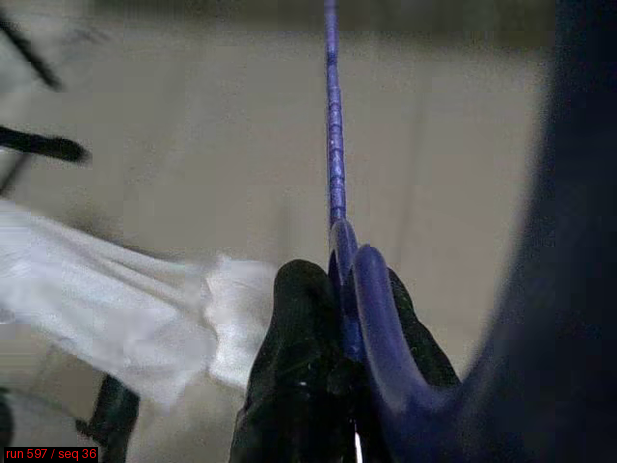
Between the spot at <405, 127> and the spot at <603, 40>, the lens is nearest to the spot at <603, 40>.
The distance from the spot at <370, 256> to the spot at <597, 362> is 1.7 in.
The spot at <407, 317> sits 2.8 in from the camera.
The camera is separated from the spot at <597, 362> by 2.0 in.
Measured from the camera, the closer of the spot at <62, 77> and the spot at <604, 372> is the spot at <604, 372>.
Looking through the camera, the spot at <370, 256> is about 3.3 in away.
